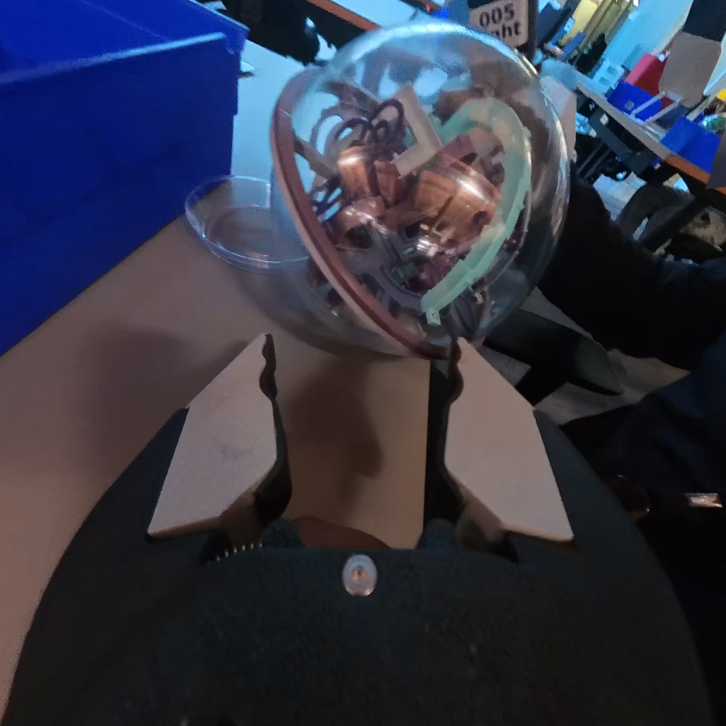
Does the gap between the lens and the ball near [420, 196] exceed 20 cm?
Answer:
No.
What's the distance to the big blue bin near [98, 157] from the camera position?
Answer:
The camera is separated from the big blue bin near [98, 157] by 14.8 cm.
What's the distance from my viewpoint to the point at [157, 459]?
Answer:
The range from the camera to the point at [157, 459] is 7.3 cm.
